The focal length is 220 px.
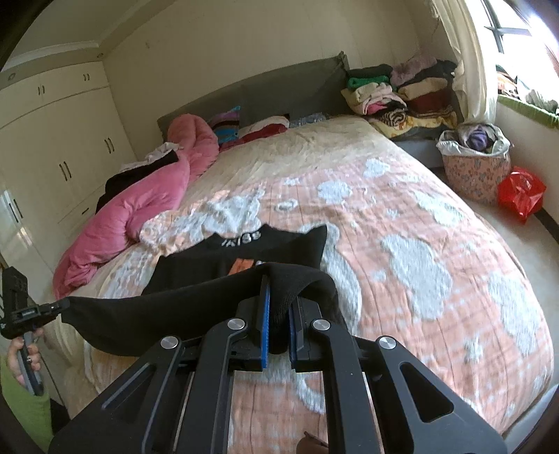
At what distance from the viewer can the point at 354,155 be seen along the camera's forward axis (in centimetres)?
76.5

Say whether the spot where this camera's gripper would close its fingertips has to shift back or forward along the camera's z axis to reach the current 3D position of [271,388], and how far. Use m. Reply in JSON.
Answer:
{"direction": "forward", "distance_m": 0.081}

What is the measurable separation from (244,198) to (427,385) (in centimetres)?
70.0

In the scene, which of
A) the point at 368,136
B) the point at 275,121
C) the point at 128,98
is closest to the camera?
the point at 368,136

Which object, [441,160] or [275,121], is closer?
[441,160]

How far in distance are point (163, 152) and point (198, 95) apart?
1188 mm

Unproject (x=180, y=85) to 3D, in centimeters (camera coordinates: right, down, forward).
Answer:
(-113.8, -168.6, 190.6)

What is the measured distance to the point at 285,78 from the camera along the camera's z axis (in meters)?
1.691

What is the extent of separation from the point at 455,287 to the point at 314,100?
199.8cm

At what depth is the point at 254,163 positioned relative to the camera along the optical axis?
106.6 cm

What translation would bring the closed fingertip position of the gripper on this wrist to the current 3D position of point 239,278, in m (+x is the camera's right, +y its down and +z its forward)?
(-0.027, -0.004, 0.011)

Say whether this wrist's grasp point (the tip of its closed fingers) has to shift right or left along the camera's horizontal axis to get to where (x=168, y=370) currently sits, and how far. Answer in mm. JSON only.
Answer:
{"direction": "left", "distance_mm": 36}

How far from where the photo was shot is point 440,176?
1.226 meters

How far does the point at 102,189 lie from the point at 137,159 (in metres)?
0.769

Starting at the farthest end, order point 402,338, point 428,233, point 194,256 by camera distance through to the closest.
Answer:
point 194,256
point 428,233
point 402,338

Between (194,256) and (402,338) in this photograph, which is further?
(194,256)

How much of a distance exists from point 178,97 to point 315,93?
157.6 centimetres

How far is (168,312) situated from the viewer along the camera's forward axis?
0.151 metres

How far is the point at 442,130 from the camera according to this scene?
1.130 m

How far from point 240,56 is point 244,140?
108.0cm

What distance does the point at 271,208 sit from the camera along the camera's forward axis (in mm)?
584

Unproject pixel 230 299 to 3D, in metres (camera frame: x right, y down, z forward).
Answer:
(-0.033, 0.048, 0.139)

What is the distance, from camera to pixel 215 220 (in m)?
0.627

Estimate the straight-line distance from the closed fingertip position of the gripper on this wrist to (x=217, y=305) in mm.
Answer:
48

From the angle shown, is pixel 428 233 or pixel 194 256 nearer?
pixel 428 233

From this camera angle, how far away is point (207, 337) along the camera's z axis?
68 millimetres

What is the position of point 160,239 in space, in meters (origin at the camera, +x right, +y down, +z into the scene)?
(-0.392, 0.034, 0.643)
